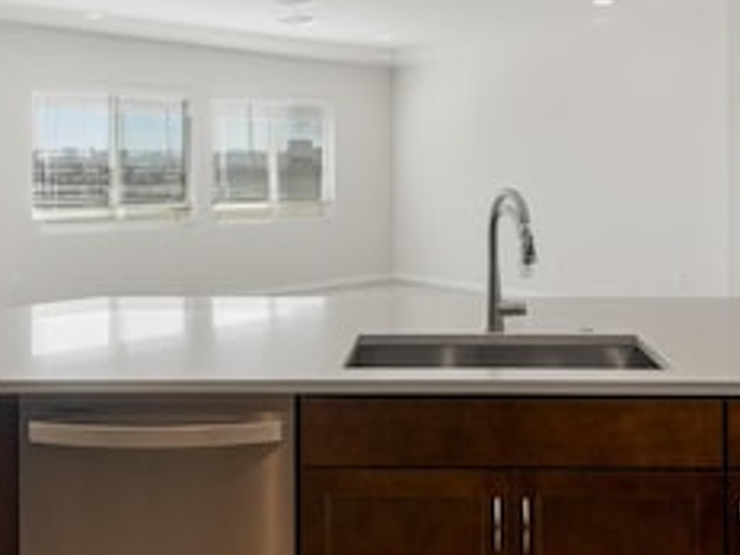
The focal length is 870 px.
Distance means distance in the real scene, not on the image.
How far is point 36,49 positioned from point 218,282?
8.93ft

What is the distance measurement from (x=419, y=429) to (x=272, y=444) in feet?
1.02

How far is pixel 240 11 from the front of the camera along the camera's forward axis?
695cm

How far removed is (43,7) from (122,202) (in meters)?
1.88

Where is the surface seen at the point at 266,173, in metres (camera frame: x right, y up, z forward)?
(-1.04, 1.10, 8.96)

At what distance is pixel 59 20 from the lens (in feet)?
23.3

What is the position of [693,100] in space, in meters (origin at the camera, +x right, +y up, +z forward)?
(2.58, 1.42, 6.70)

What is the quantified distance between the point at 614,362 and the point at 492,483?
56 centimetres

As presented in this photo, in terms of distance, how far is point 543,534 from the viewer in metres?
1.87

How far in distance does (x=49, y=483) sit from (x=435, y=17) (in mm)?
6117

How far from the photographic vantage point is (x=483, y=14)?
7.15 m

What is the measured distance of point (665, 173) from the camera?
7.01 m

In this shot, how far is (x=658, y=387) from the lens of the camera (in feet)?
5.88

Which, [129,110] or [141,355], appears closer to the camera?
[141,355]

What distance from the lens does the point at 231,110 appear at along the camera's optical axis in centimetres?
858

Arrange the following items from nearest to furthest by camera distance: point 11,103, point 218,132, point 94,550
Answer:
point 94,550, point 11,103, point 218,132

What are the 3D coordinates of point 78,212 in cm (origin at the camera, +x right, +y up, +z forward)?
(-251, 61, 769)

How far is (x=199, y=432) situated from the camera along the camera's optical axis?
1.86 m

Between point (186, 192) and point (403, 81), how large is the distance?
9.32 ft

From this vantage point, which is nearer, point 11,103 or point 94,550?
point 94,550

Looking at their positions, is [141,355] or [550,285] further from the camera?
[550,285]

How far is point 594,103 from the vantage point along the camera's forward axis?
298 inches

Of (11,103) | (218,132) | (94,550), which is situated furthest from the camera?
(218,132)
